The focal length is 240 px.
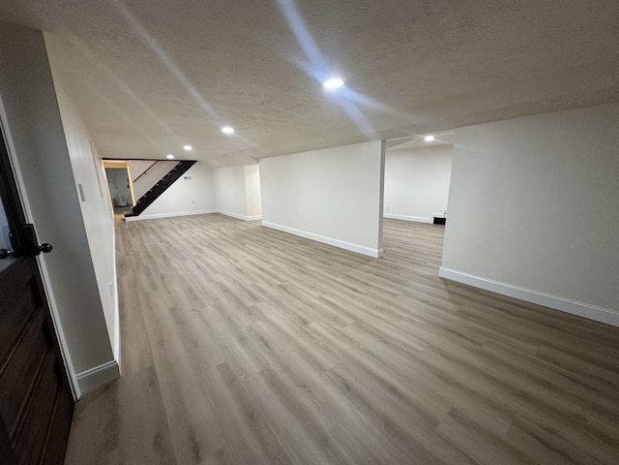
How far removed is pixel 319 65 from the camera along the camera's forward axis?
1646 mm

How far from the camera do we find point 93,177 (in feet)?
9.81

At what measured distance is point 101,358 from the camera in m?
1.63

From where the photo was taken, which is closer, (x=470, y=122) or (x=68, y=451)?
(x=68, y=451)

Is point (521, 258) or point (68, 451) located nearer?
point (68, 451)

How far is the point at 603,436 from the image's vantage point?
1280 millimetres

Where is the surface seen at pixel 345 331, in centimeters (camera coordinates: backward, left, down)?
(-219, -34, 92)

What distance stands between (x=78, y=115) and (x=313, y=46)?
2.74 metres

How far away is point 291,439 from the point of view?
4.21 ft

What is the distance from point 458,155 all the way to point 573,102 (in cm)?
103

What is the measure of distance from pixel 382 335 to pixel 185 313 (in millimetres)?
2033

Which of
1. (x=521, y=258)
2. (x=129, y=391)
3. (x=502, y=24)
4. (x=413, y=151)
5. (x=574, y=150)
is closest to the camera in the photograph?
(x=502, y=24)

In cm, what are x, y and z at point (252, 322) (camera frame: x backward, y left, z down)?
(-237, 56, 89)

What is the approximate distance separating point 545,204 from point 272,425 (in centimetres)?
318

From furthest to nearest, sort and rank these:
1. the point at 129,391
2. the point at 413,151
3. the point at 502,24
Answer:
the point at 413,151
the point at 129,391
the point at 502,24

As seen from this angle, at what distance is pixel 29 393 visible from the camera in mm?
996

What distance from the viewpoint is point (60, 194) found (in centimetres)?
134

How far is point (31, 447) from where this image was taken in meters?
0.93

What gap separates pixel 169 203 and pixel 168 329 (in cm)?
806

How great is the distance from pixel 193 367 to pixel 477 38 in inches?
110

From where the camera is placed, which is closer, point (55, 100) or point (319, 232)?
point (55, 100)

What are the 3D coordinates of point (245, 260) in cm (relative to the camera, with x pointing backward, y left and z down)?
(-421, 114, 49)

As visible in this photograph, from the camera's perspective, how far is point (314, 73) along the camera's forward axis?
69.5 inches
